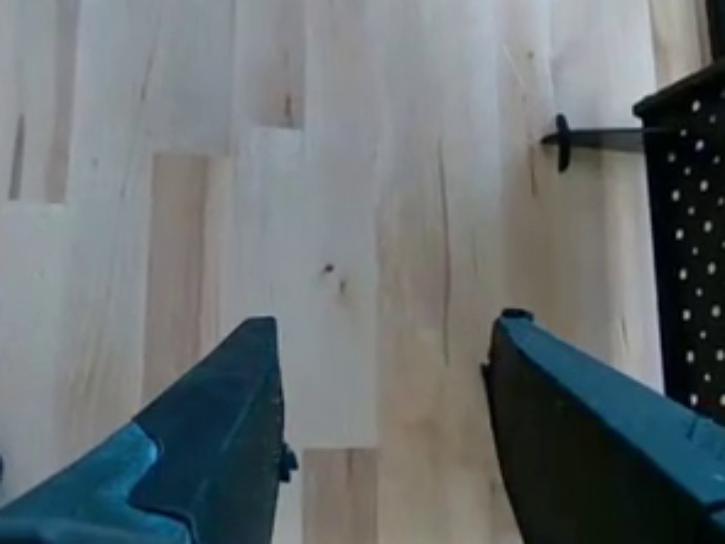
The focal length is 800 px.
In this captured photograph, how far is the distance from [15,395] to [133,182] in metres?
0.124

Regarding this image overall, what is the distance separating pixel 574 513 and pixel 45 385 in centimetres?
35.9

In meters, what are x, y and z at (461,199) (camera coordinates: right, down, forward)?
(0.061, -0.046, 0.496)

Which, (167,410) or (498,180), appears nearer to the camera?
(167,410)

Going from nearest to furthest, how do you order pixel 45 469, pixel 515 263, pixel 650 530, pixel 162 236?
pixel 650 530 → pixel 45 469 → pixel 162 236 → pixel 515 263

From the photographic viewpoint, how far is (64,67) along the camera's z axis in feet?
1.357

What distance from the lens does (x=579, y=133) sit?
20.44 inches

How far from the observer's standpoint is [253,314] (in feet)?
1.430

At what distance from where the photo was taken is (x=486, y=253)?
497 mm

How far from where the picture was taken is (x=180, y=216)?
427mm

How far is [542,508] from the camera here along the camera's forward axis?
89mm

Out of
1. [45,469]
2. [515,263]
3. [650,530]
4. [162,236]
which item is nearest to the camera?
[650,530]

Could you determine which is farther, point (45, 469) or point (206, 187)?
point (206, 187)

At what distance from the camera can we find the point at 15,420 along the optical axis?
38.4 cm

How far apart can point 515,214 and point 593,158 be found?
7.7cm

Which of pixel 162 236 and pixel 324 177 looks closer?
pixel 162 236

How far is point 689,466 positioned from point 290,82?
42.2 centimetres

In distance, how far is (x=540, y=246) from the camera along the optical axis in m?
0.513

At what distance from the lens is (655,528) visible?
0.066 m

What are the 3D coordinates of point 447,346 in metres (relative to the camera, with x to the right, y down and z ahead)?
(0.049, 0.043, 0.478)

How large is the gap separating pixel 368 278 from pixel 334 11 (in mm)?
166

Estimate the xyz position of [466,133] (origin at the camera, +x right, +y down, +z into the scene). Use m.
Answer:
(0.065, -0.088, 0.504)

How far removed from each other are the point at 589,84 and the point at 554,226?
0.107m
